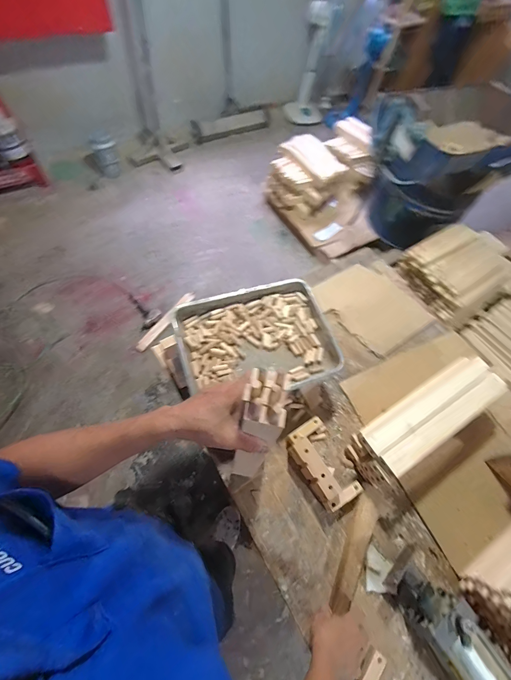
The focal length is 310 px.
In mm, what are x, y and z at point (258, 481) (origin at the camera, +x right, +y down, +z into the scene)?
(6, 344, 754)

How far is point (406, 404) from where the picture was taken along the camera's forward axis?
0.775m

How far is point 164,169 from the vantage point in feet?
7.527

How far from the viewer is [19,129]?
68.65 inches

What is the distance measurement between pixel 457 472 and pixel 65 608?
0.891 metres

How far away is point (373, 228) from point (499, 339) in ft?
3.247

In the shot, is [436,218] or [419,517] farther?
[436,218]

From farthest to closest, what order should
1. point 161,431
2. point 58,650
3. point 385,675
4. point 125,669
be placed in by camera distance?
point 385,675
point 161,431
point 125,669
point 58,650

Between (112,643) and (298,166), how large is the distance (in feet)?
7.571

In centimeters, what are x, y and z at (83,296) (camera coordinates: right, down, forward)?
(-95.9, -24.3, 173.7)

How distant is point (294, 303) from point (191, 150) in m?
2.160

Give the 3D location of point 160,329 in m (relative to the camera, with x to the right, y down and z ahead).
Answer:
(-0.502, -0.054, 1.638)

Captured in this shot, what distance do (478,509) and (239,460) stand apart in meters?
0.598

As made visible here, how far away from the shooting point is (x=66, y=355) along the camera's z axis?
1600 mm

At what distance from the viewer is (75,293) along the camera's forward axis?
5.643ft

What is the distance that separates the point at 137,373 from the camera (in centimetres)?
160.3

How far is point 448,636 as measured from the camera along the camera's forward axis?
58.4 centimetres

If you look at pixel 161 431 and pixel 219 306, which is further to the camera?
pixel 219 306

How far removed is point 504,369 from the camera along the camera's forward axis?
155.2 centimetres

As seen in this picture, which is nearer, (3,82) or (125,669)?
(125,669)

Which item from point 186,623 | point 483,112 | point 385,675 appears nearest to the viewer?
point 186,623

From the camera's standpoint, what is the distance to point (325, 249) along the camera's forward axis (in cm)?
204.5

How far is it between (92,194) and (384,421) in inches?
92.43
